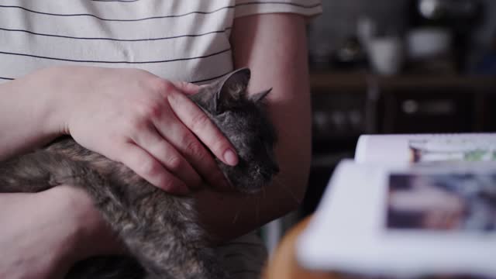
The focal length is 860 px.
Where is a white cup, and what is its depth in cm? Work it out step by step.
Position in the image: (386, 55)
Opposite edges: (382, 37), (390, 74)
Span in the image = √((390 − 382)² + (74 − 37)²) = 38 px
True span ≈ 10.0 cm
Distance = focal length × true span / span in the image = 860 × 10.0 / 38 = 226.3 cm
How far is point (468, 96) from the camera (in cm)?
219.9
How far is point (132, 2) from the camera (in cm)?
97.0
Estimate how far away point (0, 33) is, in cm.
91.5
